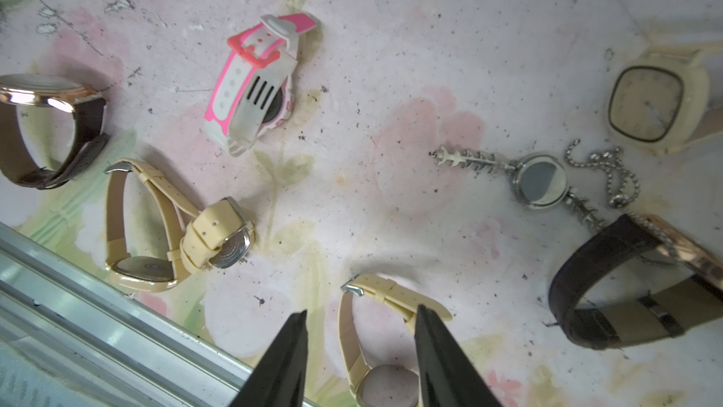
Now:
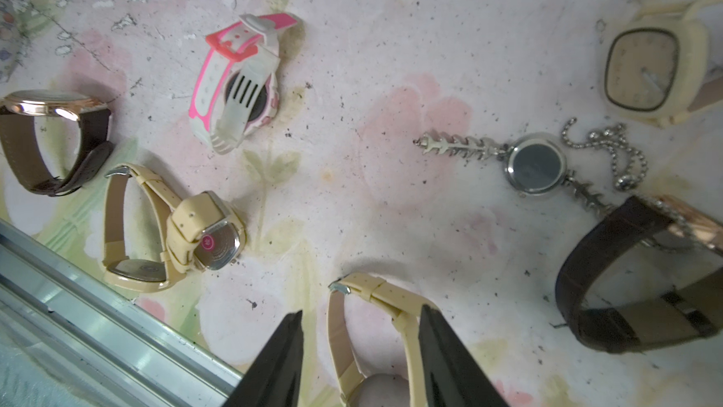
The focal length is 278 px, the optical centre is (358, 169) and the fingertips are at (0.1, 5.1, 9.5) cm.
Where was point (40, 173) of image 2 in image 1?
[25, 164]
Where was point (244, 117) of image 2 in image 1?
[258, 119]
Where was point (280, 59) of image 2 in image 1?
[297, 61]
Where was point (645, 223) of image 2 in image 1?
[636, 242]
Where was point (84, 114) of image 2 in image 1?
[78, 105]
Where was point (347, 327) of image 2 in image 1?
[355, 323]
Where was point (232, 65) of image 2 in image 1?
[255, 71]
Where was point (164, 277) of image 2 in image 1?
[171, 277]
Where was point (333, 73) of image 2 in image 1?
[351, 79]
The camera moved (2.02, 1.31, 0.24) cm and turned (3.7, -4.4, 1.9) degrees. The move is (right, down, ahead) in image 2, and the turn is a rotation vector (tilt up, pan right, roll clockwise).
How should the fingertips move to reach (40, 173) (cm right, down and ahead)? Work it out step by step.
In image 1: (25, 164)
Lens distortion: small
With the camera's turn undone = (25, 164) rotated by (-3.7, 4.4, -1.9) degrees = (72, 191)
Disparity in x = 72 - 40 = 32 px
Pixels from centre = 72 - 358 = -286 px
Depth = (focal length · move right - pixels from centre · move ahead) / disparity = (278 · 2.02 - (-286) · 0.24) / 32 = (561.56 - (-68.64)) / 32 = 630.2 / 32 = 19.7 cm
Right of the camera ≈ -22.7 cm
Down from the camera ≈ 0.3 cm
From the fingertips = (right, down, depth) - fingertips = (-22.7, 0.3, 19.7) - (0.1, 5.1, 9.5) = (-22.8, -4.8, 10.2) cm
Between the fingers? no
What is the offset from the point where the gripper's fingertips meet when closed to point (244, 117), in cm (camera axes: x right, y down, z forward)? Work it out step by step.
In image 1: (258, 119)
Lens distortion: small
With the camera's turn undone = (258, 119) rotated by (-3.7, 4.4, -1.9) degrees = (281, 141)
Disparity in x = 281 - 244 = 37 px
Pixels from centre = 281 - 358 = -77 px
Depth = (focal length · move right - pixels from centre · move ahead) / disparity = (278 · 2.02 - (-77) · 0.24) / 37 = (561.56 - (-18.48)) / 37 = 580.04 / 37 = 15.7 cm
Right of the camera = (x - centre x) · depth / focal length = (244 - 358) · 15.7 / 278 = -6.4 cm
Down from the camera = (y - centre y) · depth / focal length = (117 - 169) · 15.7 / 278 = -2.9 cm
From the fingertips = (right, down, depth) - fingertips = (-6.4, -2.9, 15.7) - (0.1, 5.1, 9.5) = (-6.5, -8.0, 6.2) cm
Between the fingers? no
